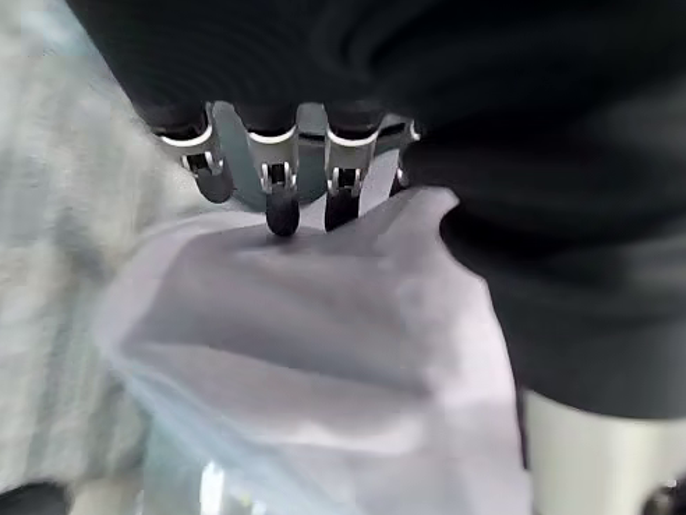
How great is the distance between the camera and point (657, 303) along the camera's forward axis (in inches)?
2.30

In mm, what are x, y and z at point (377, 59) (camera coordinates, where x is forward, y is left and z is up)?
(67, -5, 30)

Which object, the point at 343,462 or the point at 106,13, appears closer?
the point at 106,13

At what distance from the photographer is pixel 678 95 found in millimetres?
49

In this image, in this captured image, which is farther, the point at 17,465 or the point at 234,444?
the point at 17,465

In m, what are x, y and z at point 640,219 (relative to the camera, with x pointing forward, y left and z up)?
(0.055, -0.036, 0.004)

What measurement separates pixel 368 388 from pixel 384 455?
0.02 m

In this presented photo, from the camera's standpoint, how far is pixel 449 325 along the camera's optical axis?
0.382 feet

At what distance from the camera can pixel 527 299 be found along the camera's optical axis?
0.224ft

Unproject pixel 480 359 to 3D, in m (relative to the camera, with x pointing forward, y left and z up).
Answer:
(0.117, -0.037, -0.027)

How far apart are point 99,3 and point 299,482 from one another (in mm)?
120

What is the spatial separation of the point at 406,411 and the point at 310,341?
33 mm

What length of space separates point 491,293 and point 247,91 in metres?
0.06

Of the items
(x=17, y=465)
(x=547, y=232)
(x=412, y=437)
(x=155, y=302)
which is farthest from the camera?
(x=17, y=465)

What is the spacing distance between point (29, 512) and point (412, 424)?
0.47 m

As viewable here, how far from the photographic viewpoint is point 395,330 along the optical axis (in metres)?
0.12

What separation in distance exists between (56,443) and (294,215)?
0.43m

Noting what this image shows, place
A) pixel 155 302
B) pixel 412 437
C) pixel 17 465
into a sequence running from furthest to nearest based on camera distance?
pixel 17 465 → pixel 155 302 → pixel 412 437

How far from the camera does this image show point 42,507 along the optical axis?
403 mm

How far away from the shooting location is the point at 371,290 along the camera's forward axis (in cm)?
12.7

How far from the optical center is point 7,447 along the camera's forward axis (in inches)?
15.70

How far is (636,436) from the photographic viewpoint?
0.07 meters

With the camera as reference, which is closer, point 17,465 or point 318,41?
point 318,41
